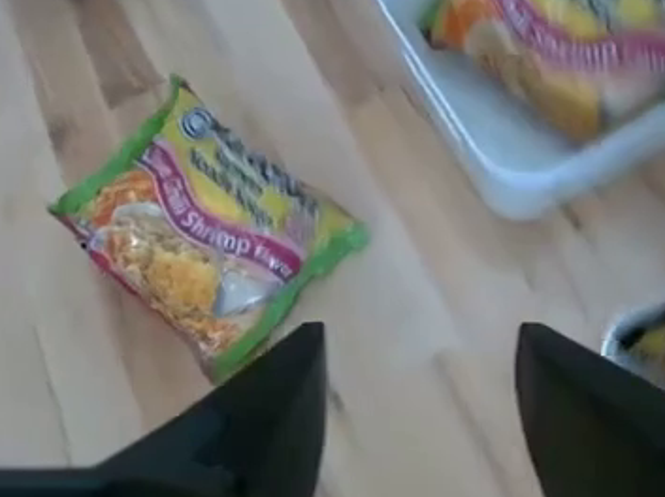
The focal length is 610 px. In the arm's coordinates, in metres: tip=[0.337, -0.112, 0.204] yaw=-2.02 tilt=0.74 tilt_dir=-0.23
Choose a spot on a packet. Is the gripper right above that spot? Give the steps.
Packet: pixel (194, 221)
Spot straight below the gripper: (471, 429)
Offset right in the picture ~ -0.134 m
Offset up in the picture ~ 0.101 m
Picture right, in the arm's axes = (cos(yaw), sin(yaw)) = (cos(-2.02), sin(-2.02)) = (-0.434, -0.901)
Picture up, in the arm's axes = (-sin(yaw), cos(yaw)) = (0.901, -0.434)
Move = offset right * picture right + offset up * picture up = -0.134 * (-0.434, -0.901) + 0.101 * (0.901, -0.434) = (0.149, 0.077) m
New position = tip + move = (0.337, -0.112) + (0.149, 0.077) = (0.486, -0.035) m
Distance to move = sqrt(0.149**2 + 0.077**2) = 0.168 m
Lined up (within 0.02 m)? 0.168 >= 0.02, so no
